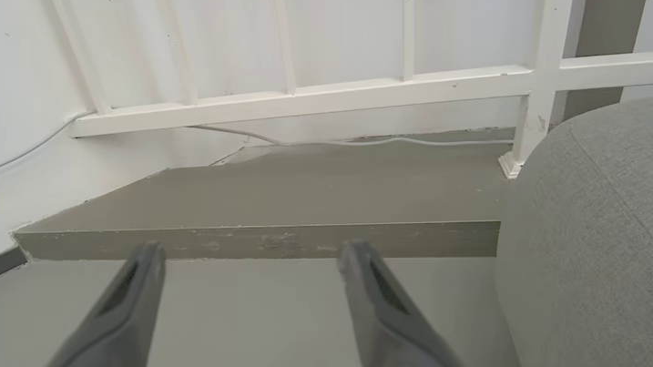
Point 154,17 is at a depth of 35.5in.
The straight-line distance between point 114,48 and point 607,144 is 32.7in.
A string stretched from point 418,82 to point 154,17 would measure 21.3in.
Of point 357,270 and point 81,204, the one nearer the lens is point 357,270.
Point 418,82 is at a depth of 30.6in.
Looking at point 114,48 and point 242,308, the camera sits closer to point 242,308.
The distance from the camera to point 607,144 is 16.6in.
